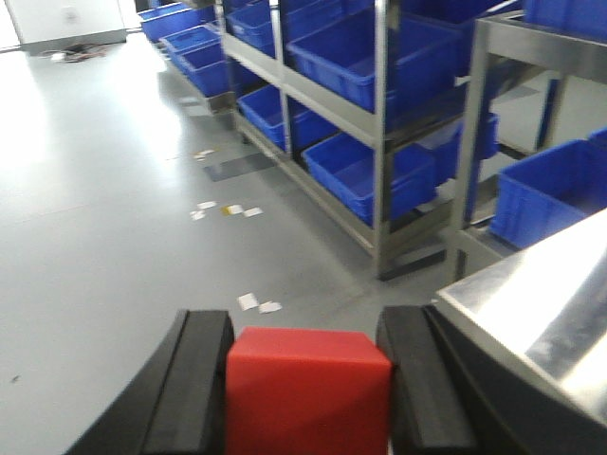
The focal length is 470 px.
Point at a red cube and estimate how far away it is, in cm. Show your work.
Location: (308, 391)
Endpoints: (226, 391), (388, 393)
Span in pixels = √((388 − 226)² + (393 − 391)²) = 162 px
Physical span ≈ 3.3 cm
Depth = focal length × physical span ÷ span in pixels = 470 × 3.3 ÷ 162 = 9.6 cm
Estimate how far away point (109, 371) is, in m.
1.328
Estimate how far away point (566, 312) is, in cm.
42.1
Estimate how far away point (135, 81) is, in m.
3.499
